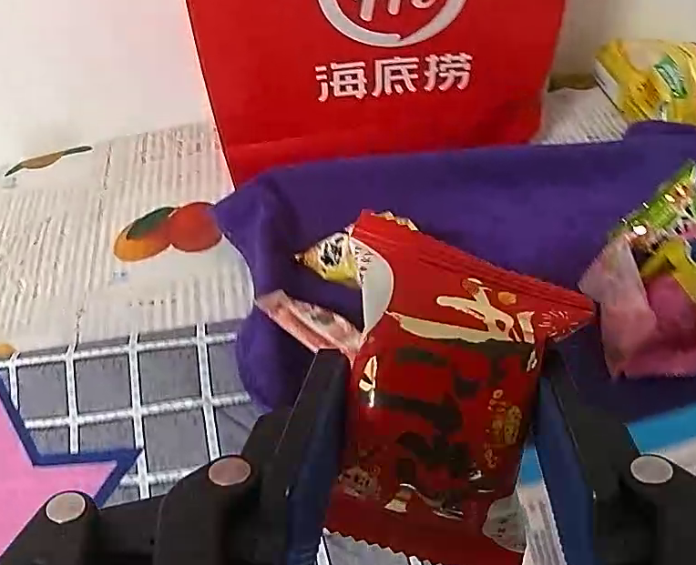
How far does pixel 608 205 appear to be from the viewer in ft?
1.169

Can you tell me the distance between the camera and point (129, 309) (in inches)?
13.28

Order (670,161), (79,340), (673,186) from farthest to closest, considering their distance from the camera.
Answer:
1. (670,161)
2. (79,340)
3. (673,186)

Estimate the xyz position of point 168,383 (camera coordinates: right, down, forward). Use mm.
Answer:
(-103, 58, 304)

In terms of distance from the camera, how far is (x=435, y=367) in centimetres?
10.6

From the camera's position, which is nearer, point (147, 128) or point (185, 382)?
point (185, 382)

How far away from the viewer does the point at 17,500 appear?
26.3 cm

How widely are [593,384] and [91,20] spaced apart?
426 mm

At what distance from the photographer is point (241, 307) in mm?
336

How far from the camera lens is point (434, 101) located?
1.123ft

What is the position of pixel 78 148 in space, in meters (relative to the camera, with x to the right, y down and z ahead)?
(-0.239, -0.109, 0.441)

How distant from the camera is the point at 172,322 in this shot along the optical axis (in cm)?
33.2

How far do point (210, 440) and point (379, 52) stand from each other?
9.31 inches

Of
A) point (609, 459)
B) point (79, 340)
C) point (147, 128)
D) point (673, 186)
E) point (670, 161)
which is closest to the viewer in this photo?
point (609, 459)

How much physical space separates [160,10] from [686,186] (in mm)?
388

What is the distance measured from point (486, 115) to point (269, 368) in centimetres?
22.0

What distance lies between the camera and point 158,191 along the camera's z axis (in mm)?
405

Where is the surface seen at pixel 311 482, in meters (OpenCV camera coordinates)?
(-0.007, 0.033, 0.088)

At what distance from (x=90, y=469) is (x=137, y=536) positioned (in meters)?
0.237

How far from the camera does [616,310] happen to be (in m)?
0.271

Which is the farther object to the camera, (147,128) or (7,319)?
(147,128)

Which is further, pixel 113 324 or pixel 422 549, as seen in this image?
pixel 113 324

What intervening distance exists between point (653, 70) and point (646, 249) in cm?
18.6
